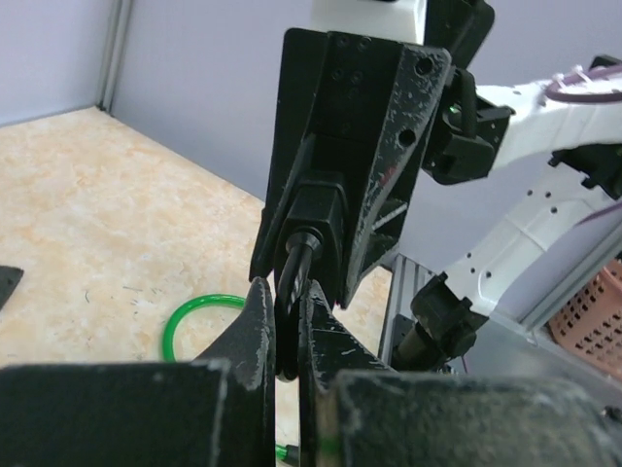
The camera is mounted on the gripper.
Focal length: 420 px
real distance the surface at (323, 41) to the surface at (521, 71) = 62.7 centimetres
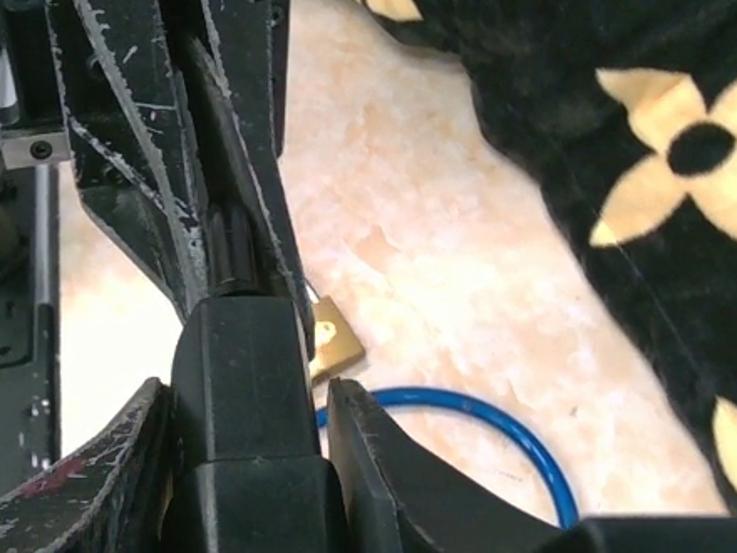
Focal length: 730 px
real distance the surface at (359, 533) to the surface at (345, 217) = 45.9 centimetres
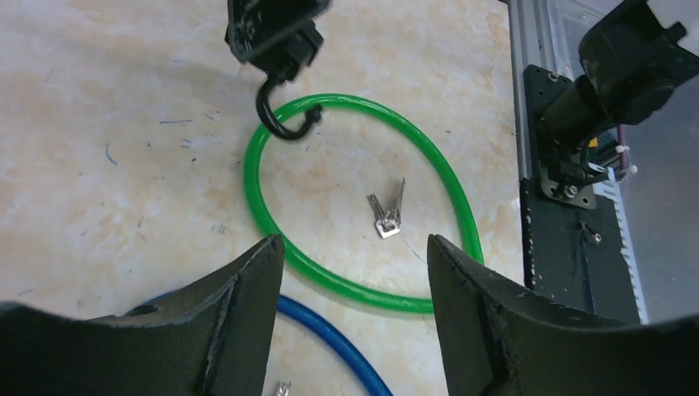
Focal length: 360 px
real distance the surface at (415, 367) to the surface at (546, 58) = 44.6 centimetres
